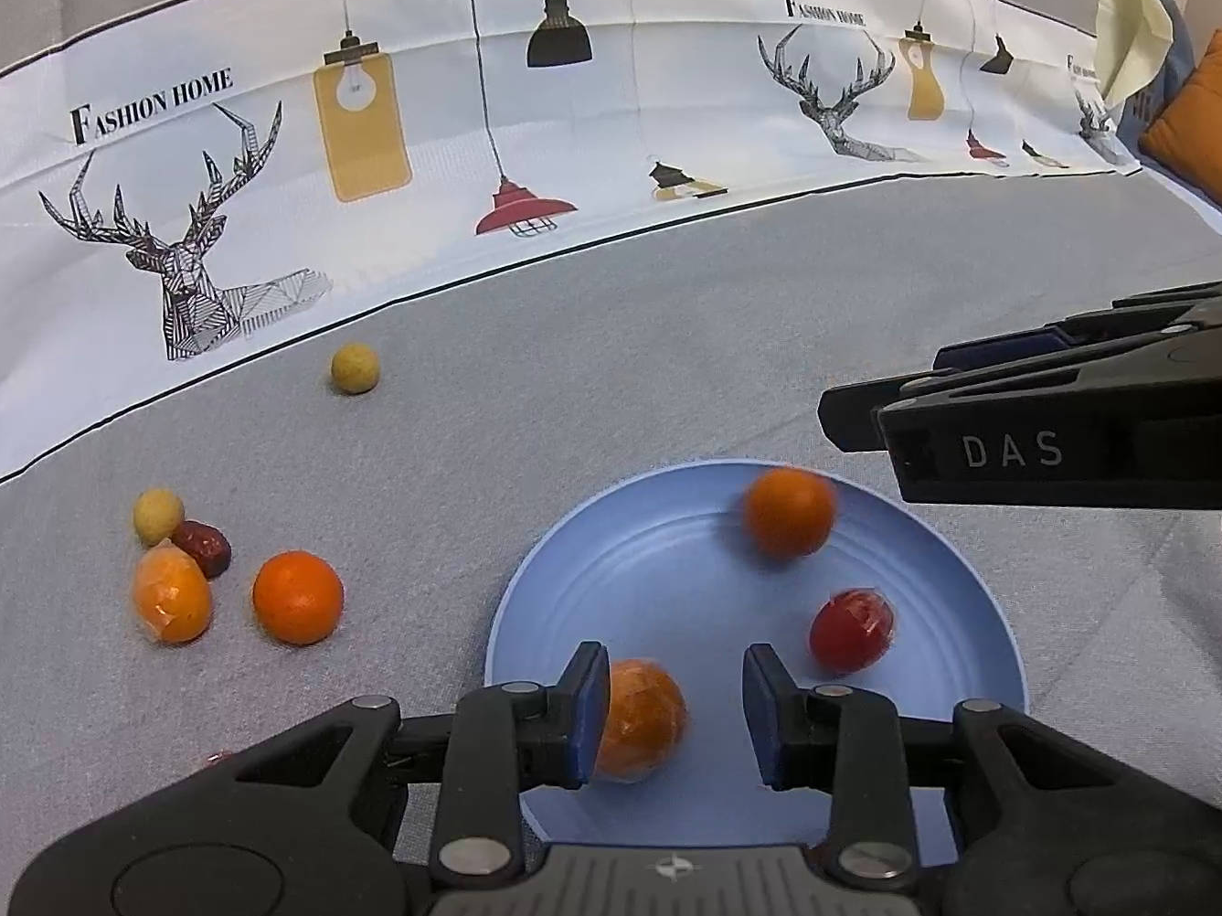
Would a rightward swipe starting at the dark date @ [204, 547], as seen by the camera, head toward the red wrapped fruit @ [853, 630]? Answer: Yes
To put a marker next to the red wrapped fruit @ [853, 630] on the side farthest from the yellow ball @ [158, 515], should it go on the right or left of the red wrapped fruit @ [853, 630] in the photo? Answer: Right
After a horizontal flip of this frame, like a selfie preview, where would the yellow ball @ [158, 515] appear: left or right? Answer: Right
To remove the dark date @ [204, 547] from the shot by discarding one half, right or left, which half goes? Answer: Left
